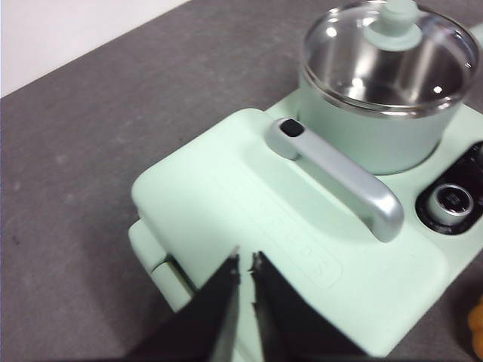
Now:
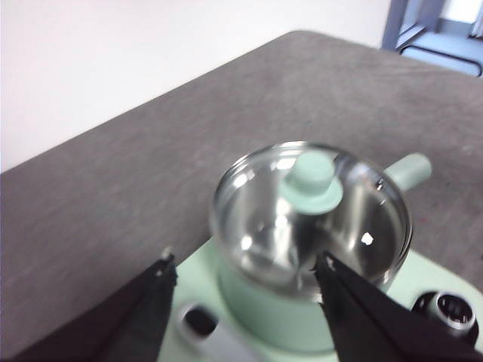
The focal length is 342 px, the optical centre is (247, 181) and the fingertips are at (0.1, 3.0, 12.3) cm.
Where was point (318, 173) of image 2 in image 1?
[404, 11]
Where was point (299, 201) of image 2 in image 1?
[382, 41]
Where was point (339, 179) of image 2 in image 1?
[418, 27]
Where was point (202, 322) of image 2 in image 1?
[293, 128]
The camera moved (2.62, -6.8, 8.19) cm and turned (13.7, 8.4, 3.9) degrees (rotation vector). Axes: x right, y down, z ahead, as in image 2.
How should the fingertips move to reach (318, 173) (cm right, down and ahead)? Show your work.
Match in image 1: (404, 11)
Lens distortion: small
With the camera's turn undone = (404, 11) rotated by (-13.7, -8.4, -3.9) degrees = (329, 102)
Parallax in y = 102 - 173 = -71 px
Pixels from centre = 102 - 181 = -79 px
Depth = (focal length * move down - pixels from centre * move ahead) / parallax = (342 * (-6.8) - (-79) * 8.19) / (-71) = (-2325.6 - (-647.01)) / (-71) = -1678.59 / (-71) = 23.6 cm
Right of the camera = (x - centre x) * depth / focal length = (318 - 247) * 23.6 / 342 = 4.9 cm
Down from the camera = (y - centre y) * depth / focal length = (173 - 181) * 23.6 / 342 = -0.6 cm
Offset = (right, down, depth) - fingertips = (4.9, -0.6, 23.6) - (0.1, 3.0, 12.3) = (4.8, -3.6, 11.3) cm
Would the fingertips close on that exact spot? no
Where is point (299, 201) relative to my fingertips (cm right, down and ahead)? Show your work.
Match in image 1: (382, 41)
Lens distortion: small
With the camera's turn undone = (382, 41) rotated by (-13.7, -8.4, -3.9) degrees = (314, 127)
Parallax in y = 127 - 201 = -74 px
Pixels from centre = 127 - 181 = -54 px
Depth = (focal length * move down - pixels from centre * move ahead) / parallax = (342 * (-6.8) - (-54) * 8.19) / (-74) = (-2325.6 - (-442.26)) / (-74) = -1883.34 / (-74) = 25.5 cm
Right of the camera = (x - centre x) * depth / focal length = (299 - 247) * 25.5 / 342 = 3.9 cm
Down from the camera = (y - centre y) * depth / focal length = (201 - 181) * 25.5 / 342 = 1.5 cm
Offset = (right, down, depth) - fingertips = (3.9, 1.5, 25.5) - (0.1, 3.0, 12.3) = (3.8, -1.5, 13.2) cm
Would the fingertips close on that exact spot? no
